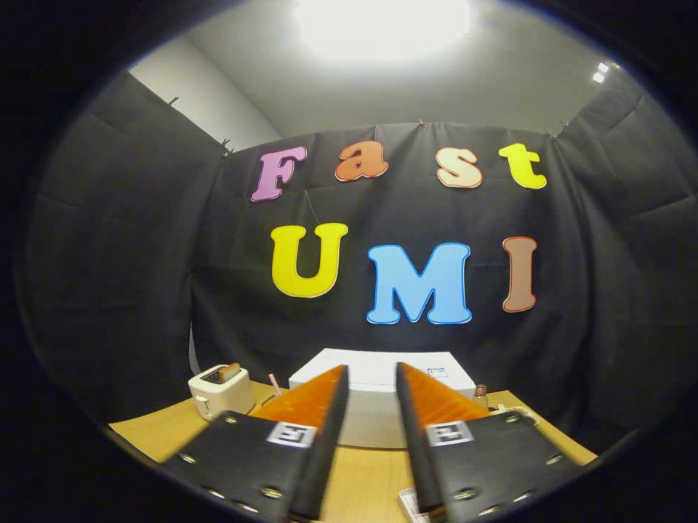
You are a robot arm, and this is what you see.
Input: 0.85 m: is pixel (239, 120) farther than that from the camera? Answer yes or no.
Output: Yes
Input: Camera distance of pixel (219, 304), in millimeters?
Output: Around 912 mm
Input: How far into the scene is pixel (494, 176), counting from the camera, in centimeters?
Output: Around 75.3 cm
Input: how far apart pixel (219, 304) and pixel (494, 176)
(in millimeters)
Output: Around 1283 mm
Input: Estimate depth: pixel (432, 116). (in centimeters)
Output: Around 177.9 cm
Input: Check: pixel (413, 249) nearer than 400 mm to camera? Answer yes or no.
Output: No
